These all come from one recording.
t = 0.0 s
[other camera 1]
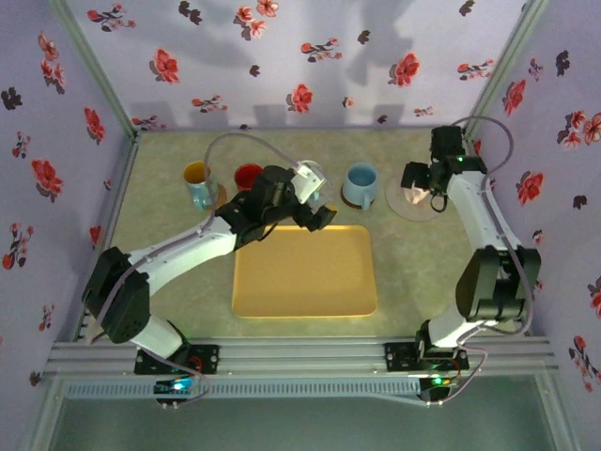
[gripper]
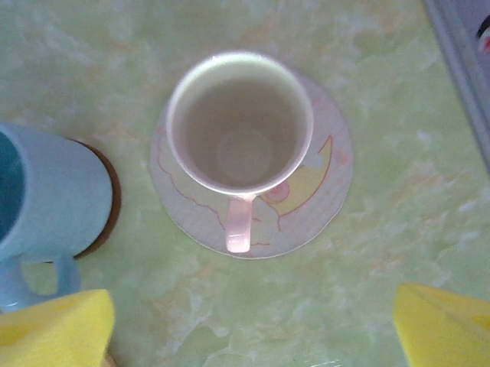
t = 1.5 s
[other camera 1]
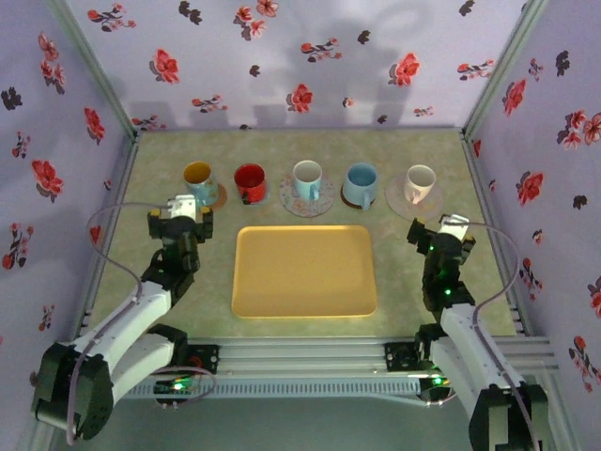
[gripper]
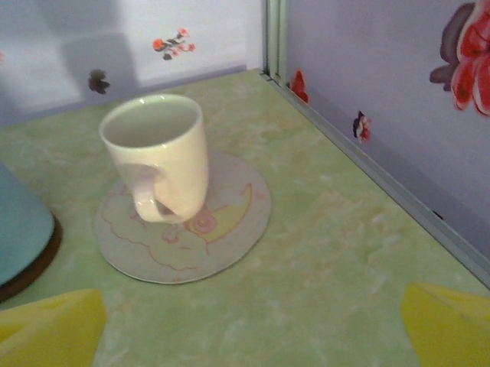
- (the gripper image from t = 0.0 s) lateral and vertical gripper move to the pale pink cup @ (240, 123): left: 0.8 cm; up: 0.9 cm
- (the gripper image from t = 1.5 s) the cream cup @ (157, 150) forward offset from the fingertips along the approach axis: 13.3 cm
